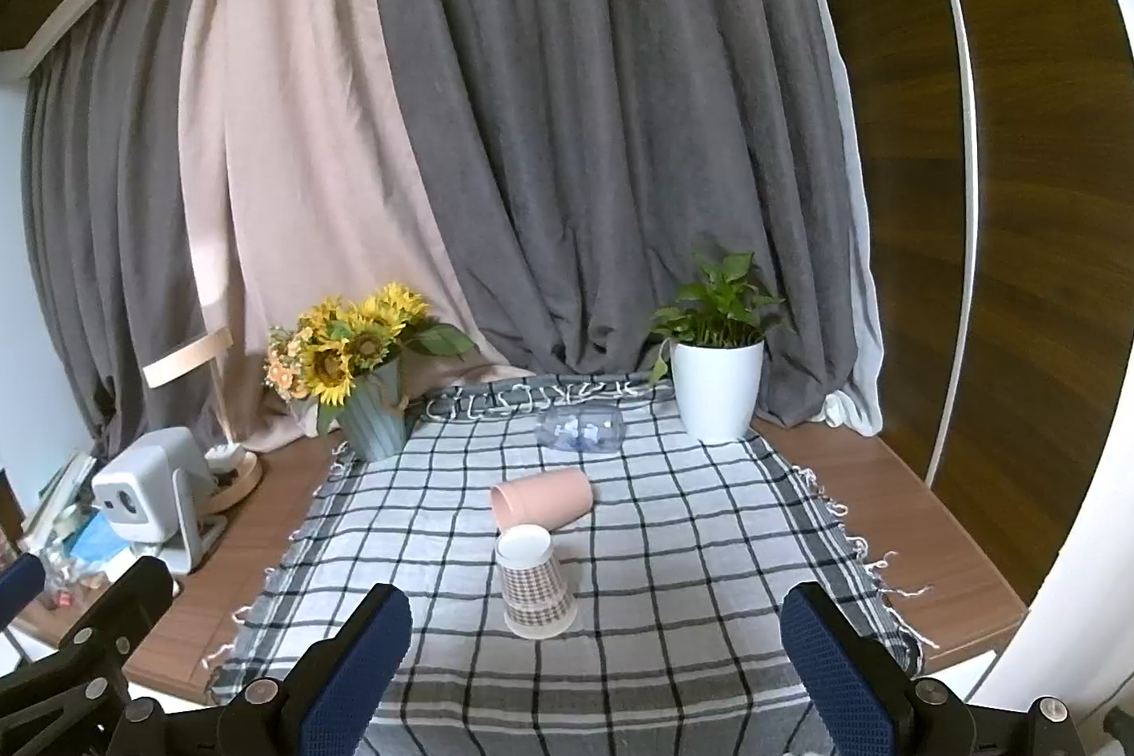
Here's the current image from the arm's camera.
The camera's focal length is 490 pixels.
### To find the sunflower vase in a copy of this photo flipped top-to-bottom, should you look on the left or right?
left

### If this photo were printed on thin paper and held up to a light, would the sunflower vase look to the left or right of the patterned paper cup at (x=537, y=582) when seen from the front?
left

### If they were matching objects, which would take up more pixels in this wrist-camera shot, the patterned paper cup at (x=537, y=582) or the sunflower vase?
the patterned paper cup

### Picture a shutter sliding down over the image from the top. Which gets covered first: the pink cup at (x=542, y=498) or the sunflower vase?
the sunflower vase

